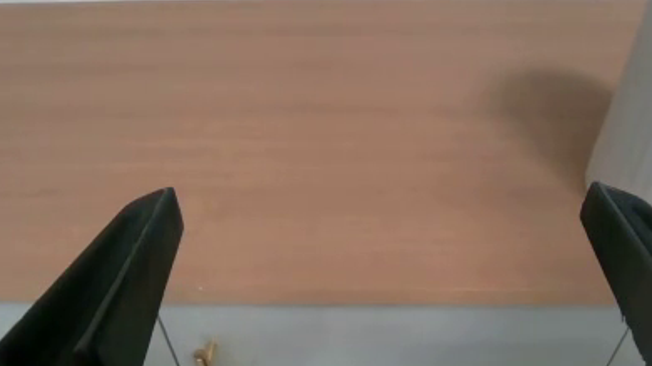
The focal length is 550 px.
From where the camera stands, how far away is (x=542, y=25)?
789 millimetres

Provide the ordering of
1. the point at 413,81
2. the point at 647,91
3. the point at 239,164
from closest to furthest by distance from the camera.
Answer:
1. the point at 647,91
2. the point at 239,164
3. the point at 413,81

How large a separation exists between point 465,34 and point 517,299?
475 mm

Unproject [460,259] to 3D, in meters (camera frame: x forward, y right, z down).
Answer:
(0.426, 0.107, 0.061)

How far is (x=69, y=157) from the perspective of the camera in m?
0.560

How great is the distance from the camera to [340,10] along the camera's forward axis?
847 millimetres

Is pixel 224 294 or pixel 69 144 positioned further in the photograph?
pixel 69 144

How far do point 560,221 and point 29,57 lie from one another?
2.281ft

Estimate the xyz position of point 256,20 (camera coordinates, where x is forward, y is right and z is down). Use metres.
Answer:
(0.825, -0.101, -0.236)

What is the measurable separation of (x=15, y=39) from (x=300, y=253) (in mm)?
610

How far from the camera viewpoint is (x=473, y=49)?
0.732m

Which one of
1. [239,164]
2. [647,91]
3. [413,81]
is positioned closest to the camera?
[647,91]

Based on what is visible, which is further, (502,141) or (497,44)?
(497,44)

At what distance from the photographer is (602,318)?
409 millimetres

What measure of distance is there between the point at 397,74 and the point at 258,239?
1.051ft

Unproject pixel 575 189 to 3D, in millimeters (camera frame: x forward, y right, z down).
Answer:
(486, 226, 6)

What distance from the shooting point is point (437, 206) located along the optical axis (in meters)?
0.479

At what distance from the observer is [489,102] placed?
618 mm

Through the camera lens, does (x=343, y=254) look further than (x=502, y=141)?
No

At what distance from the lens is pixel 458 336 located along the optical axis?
439mm

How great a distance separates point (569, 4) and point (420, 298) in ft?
2.159

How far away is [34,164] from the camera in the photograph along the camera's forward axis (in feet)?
1.819

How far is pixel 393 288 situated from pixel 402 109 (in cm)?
26.1
